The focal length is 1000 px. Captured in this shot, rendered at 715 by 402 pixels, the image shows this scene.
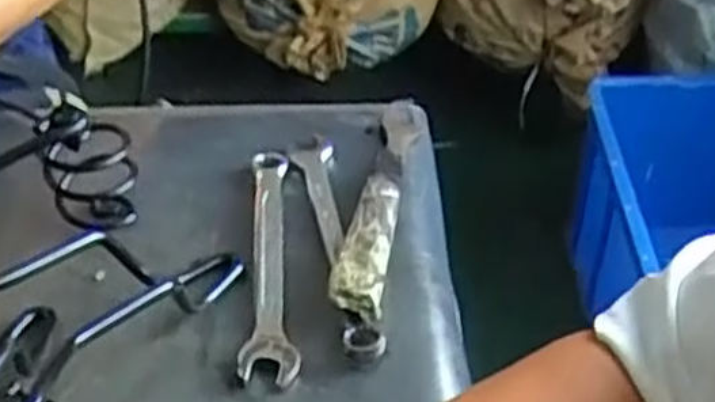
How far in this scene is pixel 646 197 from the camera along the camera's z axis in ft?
4.735

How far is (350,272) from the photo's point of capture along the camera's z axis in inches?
18.64

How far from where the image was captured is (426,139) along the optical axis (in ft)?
1.954

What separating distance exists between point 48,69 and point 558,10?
3.050 feet

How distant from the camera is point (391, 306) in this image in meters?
0.474

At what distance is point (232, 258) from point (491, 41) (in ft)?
4.090

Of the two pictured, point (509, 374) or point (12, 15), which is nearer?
point (509, 374)

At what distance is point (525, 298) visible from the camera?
174.0 cm

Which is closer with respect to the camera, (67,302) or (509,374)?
(509,374)

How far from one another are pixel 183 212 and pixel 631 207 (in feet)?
2.442

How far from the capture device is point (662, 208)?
145.6cm

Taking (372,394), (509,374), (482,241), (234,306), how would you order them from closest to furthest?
1. (509,374)
2. (372,394)
3. (234,306)
4. (482,241)

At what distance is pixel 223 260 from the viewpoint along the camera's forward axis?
0.504m

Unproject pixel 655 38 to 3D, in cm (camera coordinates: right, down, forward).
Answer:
(52.3, -28.5, 172.7)

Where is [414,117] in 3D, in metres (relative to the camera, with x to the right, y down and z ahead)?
(0.034, -0.050, 0.599)

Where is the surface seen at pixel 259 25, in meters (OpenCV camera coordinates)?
(-0.152, -0.277, 1.620)

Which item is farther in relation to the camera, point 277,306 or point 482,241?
point 482,241

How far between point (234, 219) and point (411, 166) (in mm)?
106

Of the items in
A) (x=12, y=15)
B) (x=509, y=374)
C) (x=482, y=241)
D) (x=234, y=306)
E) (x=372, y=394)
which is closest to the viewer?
(x=509, y=374)

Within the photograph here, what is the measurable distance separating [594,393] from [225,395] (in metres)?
0.169

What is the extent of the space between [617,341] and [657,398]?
29 millimetres

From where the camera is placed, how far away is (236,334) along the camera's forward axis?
476mm

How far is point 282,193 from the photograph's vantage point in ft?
1.793
